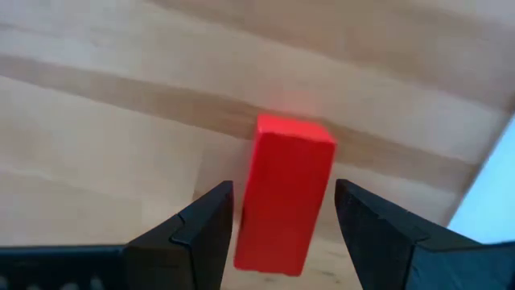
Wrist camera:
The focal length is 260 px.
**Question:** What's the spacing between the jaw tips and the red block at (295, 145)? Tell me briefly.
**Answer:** 2.5 cm, roughly.

